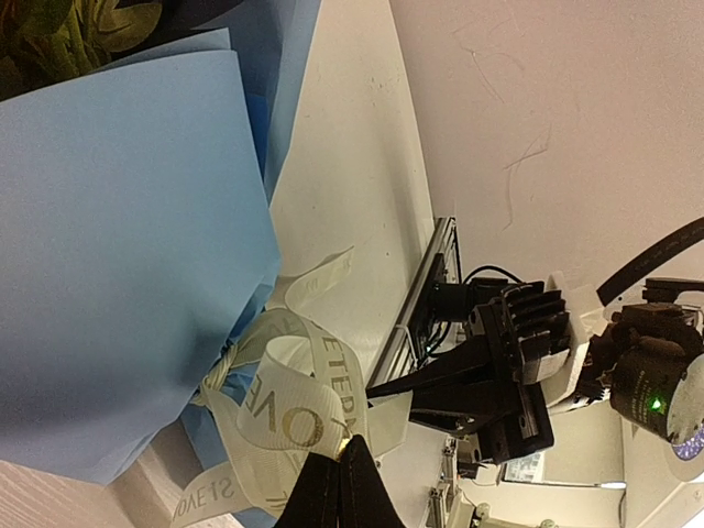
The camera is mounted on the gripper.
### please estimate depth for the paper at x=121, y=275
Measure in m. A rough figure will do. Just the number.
0.07

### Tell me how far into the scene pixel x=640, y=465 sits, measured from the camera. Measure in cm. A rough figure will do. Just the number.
296

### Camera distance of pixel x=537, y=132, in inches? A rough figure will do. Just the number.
21

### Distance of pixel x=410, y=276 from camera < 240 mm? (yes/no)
no

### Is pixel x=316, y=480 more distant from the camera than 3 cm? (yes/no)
yes

